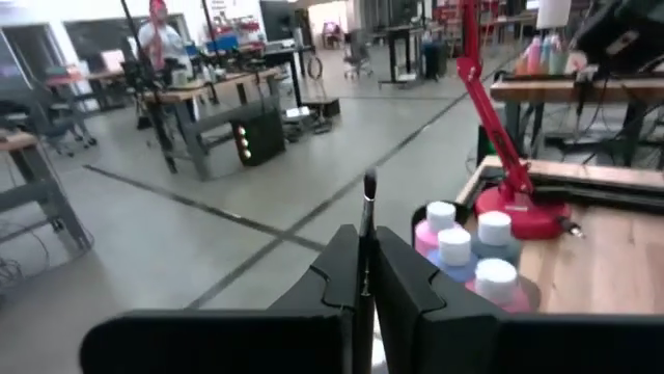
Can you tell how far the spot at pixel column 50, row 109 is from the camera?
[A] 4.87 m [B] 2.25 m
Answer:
[A] 4.87 m
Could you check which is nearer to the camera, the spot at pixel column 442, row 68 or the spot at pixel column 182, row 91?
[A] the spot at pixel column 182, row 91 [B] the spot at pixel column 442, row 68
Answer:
[A] the spot at pixel column 182, row 91
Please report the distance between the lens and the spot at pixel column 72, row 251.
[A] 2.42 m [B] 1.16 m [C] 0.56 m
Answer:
[A] 2.42 m
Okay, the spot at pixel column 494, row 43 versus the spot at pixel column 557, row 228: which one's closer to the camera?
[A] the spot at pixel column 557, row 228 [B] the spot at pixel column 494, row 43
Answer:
[A] the spot at pixel column 557, row 228
